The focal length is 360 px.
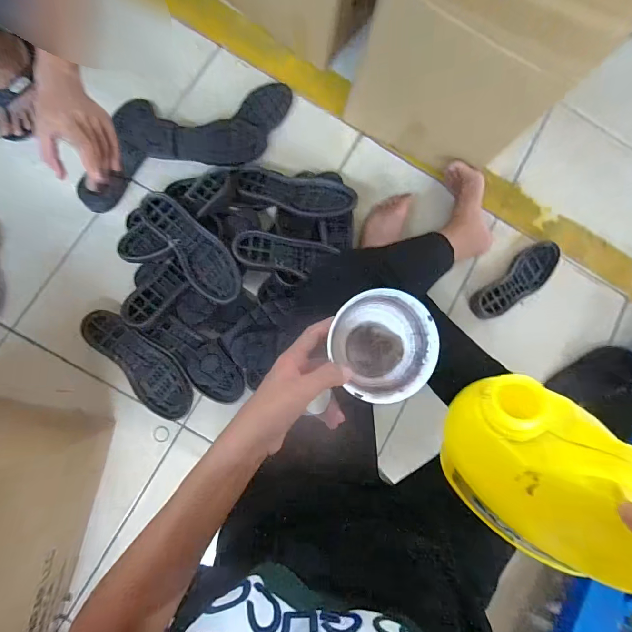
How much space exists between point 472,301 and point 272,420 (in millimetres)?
705

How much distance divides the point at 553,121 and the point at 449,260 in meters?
0.573

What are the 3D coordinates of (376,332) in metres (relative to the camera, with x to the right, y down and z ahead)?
(0.068, 0.019, 0.413)

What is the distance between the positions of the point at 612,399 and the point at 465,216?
55.5 cm

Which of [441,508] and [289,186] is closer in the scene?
[441,508]

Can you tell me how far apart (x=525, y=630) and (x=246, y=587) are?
823mm

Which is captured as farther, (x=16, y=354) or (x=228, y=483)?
(x=16, y=354)

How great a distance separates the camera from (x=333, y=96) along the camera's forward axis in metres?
0.950

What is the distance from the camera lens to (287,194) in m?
0.807

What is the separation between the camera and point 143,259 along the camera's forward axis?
0.749 metres

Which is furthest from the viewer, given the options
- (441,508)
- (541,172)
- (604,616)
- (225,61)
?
(541,172)

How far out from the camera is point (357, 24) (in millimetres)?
778

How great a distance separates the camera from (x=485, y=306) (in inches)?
33.84

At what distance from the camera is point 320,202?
810 millimetres

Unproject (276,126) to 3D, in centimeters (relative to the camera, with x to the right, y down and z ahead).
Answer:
(-9.1, -44.1, 84.7)

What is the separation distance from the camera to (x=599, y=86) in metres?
1.027

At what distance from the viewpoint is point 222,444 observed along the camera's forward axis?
1.069 feet

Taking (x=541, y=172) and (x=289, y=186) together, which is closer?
(x=289, y=186)

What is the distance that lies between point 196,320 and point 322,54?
2.217ft

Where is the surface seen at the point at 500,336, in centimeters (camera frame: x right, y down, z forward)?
(44.6, 5.0, 87.9)

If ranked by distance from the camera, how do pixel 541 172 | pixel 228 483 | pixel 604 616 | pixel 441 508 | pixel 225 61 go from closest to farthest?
pixel 228 483
pixel 441 508
pixel 604 616
pixel 225 61
pixel 541 172

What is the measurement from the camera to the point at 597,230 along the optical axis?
106.5 cm

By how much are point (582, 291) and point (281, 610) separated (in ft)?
3.262
